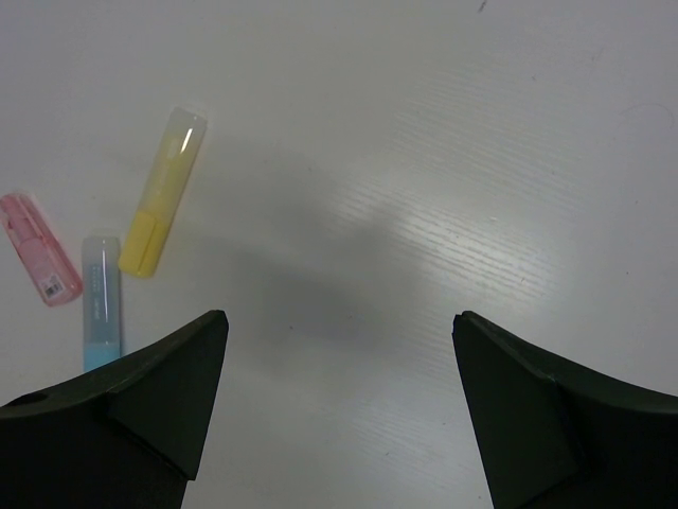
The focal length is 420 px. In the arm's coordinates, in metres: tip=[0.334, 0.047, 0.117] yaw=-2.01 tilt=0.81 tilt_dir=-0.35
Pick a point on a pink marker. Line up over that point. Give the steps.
Pink marker: pixel (50, 269)
Going straight down, the gripper lands at: (358, 282)
Error right in the picture ~ -0.213 m
Error up in the picture ~ 0.008 m
Picture right, in the arm's axes = (cos(yaw), sin(yaw)) = (cos(-2.01), sin(-2.01)) = (-0.425, -0.905)
Picture up, in the arm's axes = (-sin(yaw), cos(yaw)) = (0.905, -0.425)
Move = error right * picture right + error up * picture up = -0.213 * (-0.425, -0.905) + 0.008 * (0.905, -0.425) = (0.098, 0.189) m
New position = tip + move = (0.334, 0.047) + (0.098, 0.189) = (0.432, 0.236) m
Length of the move = sqrt(0.098**2 + 0.189**2) = 0.213 m
Lined up before the move (within 0.02 m)? 0.213 >= 0.02, so no
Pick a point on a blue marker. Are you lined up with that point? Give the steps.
Blue marker: pixel (102, 345)
Going straight down, the gripper lands at: (358, 282)
Error right in the picture ~ -0.175 m
Error up in the picture ~ -0.044 m
Picture right, in the arm's axes = (cos(yaw), sin(yaw)) = (cos(-2.01), sin(-2.01)) = (-0.425, -0.905)
Picture up, in the arm's axes = (-sin(yaw), cos(yaw)) = (0.905, -0.425)
Move = error right * picture right + error up * picture up = -0.175 * (-0.425, -0.905) + (-0.044) * (0.905, -0.425) = (0.035, 0.177) m
New position = tip + move = (0.334, 0.047) + (0.035, 0.177) = (0.369, 0.224) m
Length of the move = sqrt(0.035**2 + 0.177**2) = 0.180 m
Lined up (within 0.02 m)? 0.180 >= 0.02, so no
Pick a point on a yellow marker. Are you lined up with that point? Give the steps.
Yellow marker: pixel (184, 132)
Going straight down, the gripper lands at: (358, 282)
Error right in the picture ~ -0.116 m
Error up in the picture ~ 0.100 m
Picture right, in the arm's axes = (cos(yaw), sin(yaw)) = (cos(-2.01), sin(-2.01)) = (-0.425, -0.905)
Picture up, in the arm's axes = (-sin(yaw), cos(yaw)) = (0.905, -0.425)
Move = error right * picture right + error up * picture up = -0.116 * (-0.425, -0.905) + 0.100 * (0.905, -0.425) = (0.140, 0.062) m
New position = tip + move = (0.334, 0.047) + (0.140, 0.062) = (0.474, 0.109) m
Length of the move = sqrt(0.140**2 + 0.062**2) = 0.153 m
Lined up (within 0.02 m)? 0.153 >= 0.02, so no
